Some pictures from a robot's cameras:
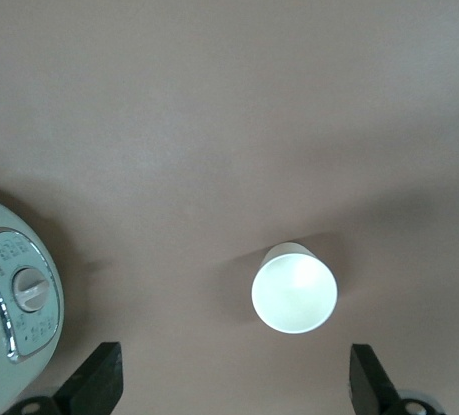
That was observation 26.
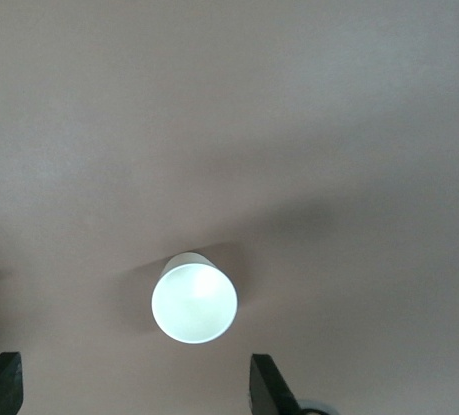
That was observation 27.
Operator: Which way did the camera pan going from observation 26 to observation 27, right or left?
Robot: Right
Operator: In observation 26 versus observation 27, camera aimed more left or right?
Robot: Left
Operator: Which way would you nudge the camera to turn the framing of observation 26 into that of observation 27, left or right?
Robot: Right
